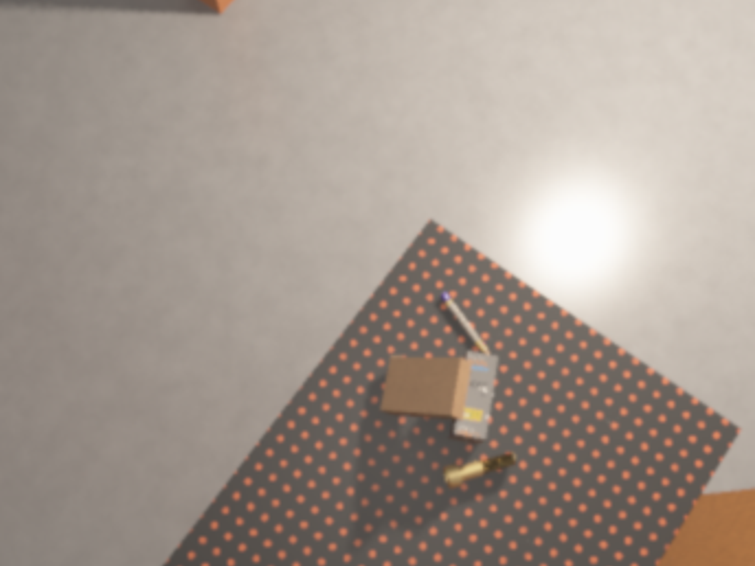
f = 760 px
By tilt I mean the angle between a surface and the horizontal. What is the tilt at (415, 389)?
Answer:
38 deg
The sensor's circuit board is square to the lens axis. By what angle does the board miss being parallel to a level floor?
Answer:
18 deg
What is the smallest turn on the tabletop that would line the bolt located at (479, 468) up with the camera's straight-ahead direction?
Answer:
71 deg
